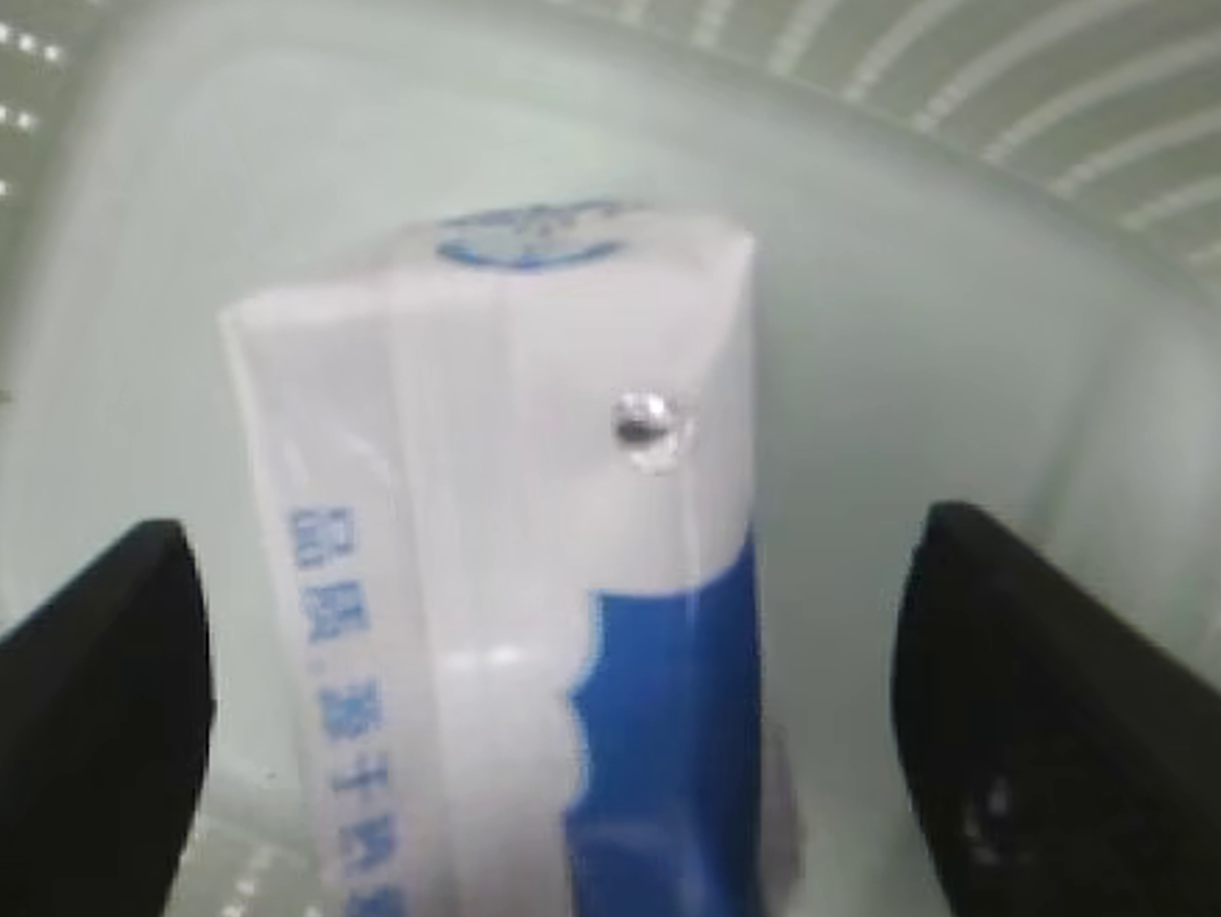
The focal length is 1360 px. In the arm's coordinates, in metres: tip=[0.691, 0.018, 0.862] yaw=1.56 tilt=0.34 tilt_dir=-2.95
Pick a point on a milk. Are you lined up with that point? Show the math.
Milk: pixel (514, 558)
Going straight down, the gripper lands at: (558, 623)
Error right in the image: about -0.001 m
Error up in the image: about 0.014 m
Image right, in the arm's axes = (cos(yaw), sin(yaw)) = (cos(1.56), sin(1.56)) = (0.011, 1.000)
Image up, in the arm's axes = (-sin(yaw), cos(yaw)) = (-1.000, 0.011)
Move = error right * image right + error up * image up = -0.001 * (0.011, 1.000) + 0.014 * (-1.000, 0.011) = (-0.014, -0.001) m
Target = tip + move = (0.691, 0.018) + (-0.014, -0.001) = (0.677, 0.017) m
Distance to move = sqrt((-0.014)^2 + (-0.001)^2) = 0.014 m
Lined up (within 0.02 m)? 0.014 < 0.02, so yes
